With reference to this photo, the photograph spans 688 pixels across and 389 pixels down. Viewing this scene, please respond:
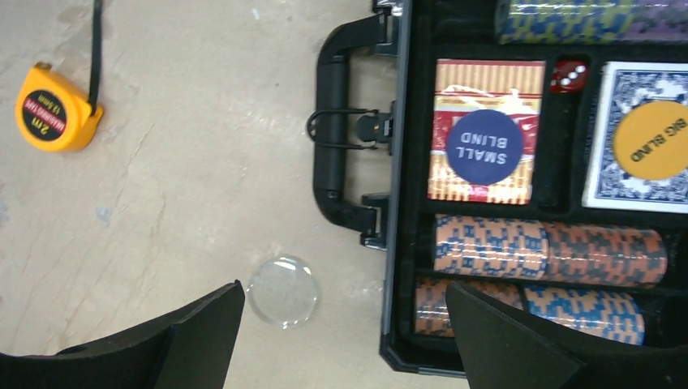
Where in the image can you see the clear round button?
(281, 292)

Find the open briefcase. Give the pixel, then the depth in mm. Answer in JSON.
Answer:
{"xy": [402, 244], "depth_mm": 232}

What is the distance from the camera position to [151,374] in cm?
7.5

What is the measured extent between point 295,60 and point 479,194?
0.165m

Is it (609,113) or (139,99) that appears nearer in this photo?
(609,113)

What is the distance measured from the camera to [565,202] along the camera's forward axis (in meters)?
0.236

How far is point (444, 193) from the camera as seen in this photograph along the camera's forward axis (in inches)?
9.30

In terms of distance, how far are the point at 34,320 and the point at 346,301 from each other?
12.07 inches

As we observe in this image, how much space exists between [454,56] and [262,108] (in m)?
0.145

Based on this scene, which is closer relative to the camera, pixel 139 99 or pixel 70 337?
pixel 139 99

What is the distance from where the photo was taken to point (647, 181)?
0.220m

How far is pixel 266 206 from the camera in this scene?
285 millimetres

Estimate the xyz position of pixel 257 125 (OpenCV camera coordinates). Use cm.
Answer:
(-7.3, -5.8, 27.6)

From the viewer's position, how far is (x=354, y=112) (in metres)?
0.239

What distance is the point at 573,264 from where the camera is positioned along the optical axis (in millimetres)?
214

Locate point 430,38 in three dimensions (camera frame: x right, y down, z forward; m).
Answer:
(0.048, -0.097, 0.212)

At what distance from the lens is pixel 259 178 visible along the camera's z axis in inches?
11.10

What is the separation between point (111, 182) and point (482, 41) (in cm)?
31.4

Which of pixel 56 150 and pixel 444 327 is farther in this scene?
pixel 56 150
